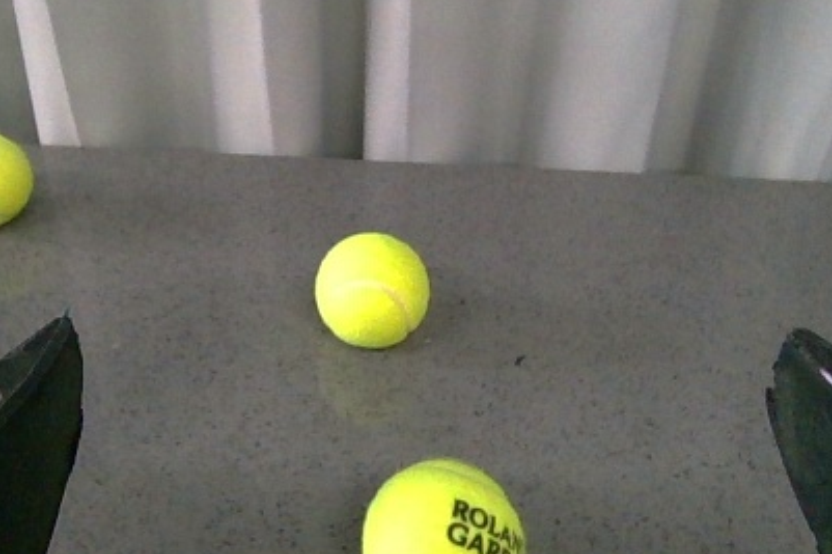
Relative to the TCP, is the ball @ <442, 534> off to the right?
yes

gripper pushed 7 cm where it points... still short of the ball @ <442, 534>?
yes

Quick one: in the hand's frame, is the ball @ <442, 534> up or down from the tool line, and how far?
21.0 cm down

